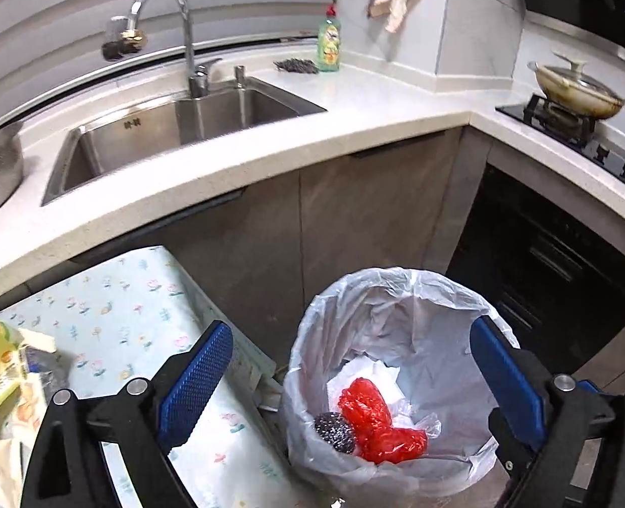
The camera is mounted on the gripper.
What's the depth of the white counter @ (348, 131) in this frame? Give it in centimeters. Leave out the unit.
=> 50.5
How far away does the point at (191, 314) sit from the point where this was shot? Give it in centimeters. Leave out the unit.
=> 32.8
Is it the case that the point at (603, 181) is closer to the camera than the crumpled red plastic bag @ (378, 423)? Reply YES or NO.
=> NO
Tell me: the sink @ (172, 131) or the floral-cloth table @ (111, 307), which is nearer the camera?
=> floral-cloth table
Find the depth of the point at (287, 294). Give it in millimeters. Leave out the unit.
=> 701
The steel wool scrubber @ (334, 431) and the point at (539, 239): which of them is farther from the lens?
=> point at (539, 239)
